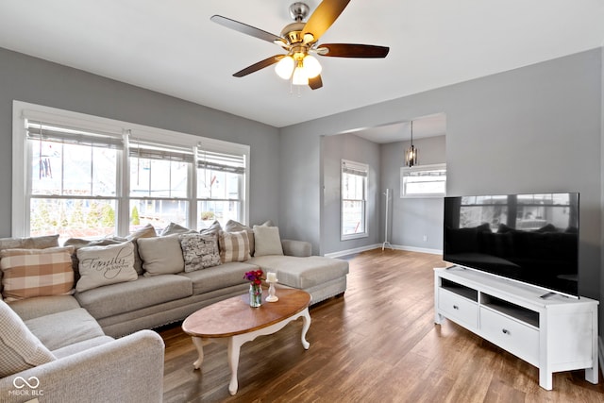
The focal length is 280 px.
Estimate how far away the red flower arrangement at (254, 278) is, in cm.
225.6
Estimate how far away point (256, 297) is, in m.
2.275
